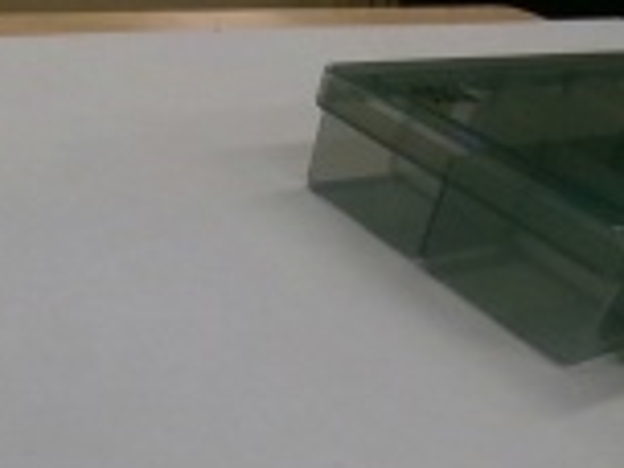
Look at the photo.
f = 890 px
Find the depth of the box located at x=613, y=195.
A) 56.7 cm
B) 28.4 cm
B
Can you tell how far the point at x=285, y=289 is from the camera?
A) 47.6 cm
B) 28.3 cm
B
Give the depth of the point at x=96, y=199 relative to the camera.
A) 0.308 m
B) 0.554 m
A
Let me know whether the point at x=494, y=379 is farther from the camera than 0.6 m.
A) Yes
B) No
B
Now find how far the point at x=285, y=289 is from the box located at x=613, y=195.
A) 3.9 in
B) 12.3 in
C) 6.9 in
A
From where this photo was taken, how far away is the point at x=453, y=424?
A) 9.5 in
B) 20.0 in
A
